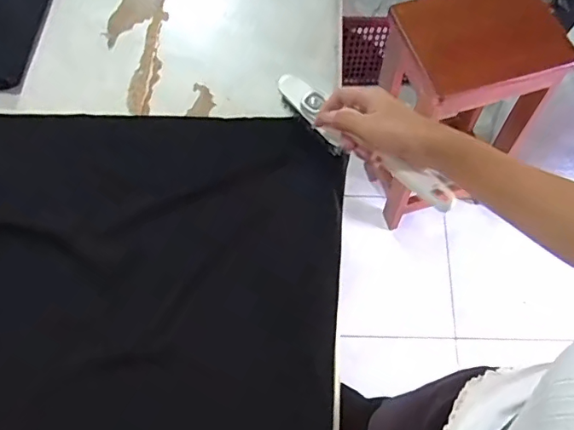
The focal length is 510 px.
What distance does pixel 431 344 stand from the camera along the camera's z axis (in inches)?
46.96

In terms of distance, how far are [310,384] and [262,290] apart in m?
0.124

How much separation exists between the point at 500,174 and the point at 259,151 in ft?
0.789

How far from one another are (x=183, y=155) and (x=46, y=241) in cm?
17.7

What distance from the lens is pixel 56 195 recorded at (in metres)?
0.576

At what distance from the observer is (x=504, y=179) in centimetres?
40.5

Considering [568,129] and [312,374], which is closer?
[312,374]

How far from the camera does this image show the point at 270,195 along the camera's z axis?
0.553 metres

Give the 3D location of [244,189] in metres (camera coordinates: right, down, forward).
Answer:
(-0.045, -0.027, 0.556)

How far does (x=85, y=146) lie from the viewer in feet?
1.902

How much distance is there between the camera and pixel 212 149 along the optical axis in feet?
1.809

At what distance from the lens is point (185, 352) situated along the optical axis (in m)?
0.585

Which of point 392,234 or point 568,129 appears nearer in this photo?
point 568,129

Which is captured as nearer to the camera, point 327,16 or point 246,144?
point 246,144

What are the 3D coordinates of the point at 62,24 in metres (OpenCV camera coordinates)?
(-0.262, -0.223, 0.634)

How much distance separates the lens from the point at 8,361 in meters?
0.539

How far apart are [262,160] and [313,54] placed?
154mm

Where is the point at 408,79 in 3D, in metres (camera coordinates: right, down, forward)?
(0.239, -0.262, 0.993)

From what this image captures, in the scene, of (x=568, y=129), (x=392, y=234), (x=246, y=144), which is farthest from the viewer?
(x=392, y=234)

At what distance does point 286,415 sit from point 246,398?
5.1 centimetres

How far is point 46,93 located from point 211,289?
0.283 metres

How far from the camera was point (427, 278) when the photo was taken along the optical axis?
54.94 inches

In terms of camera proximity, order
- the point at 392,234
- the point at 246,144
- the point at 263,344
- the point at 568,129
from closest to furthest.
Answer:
the point at 246,144
the point at 263,344
the point at 568,129
the point at 392,234
